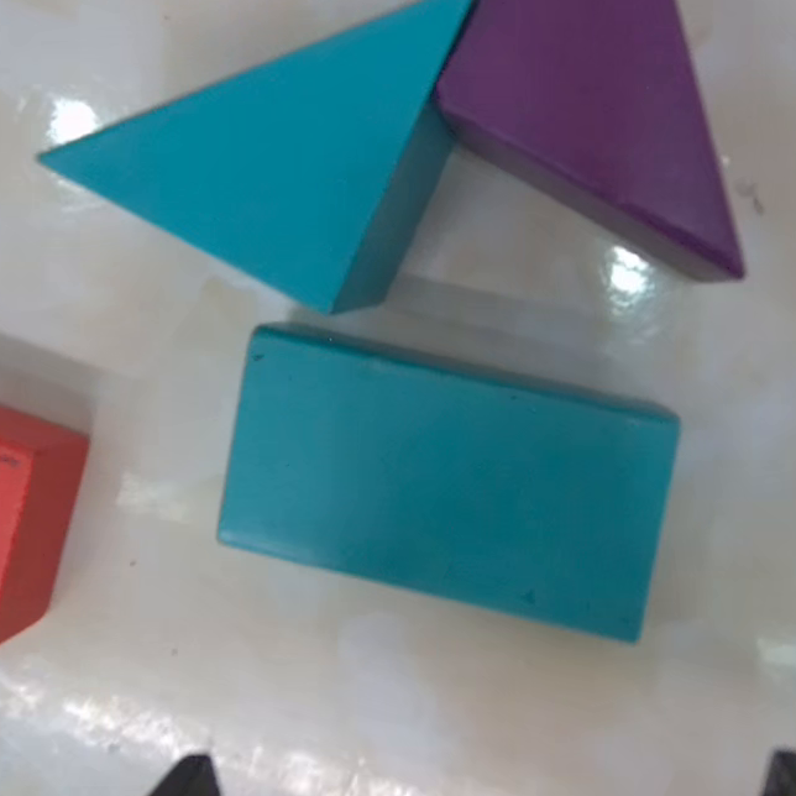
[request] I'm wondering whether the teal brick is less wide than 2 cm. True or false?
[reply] false
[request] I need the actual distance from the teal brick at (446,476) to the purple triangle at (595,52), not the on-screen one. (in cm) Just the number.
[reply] 5.5
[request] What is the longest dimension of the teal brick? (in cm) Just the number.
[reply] 6.0
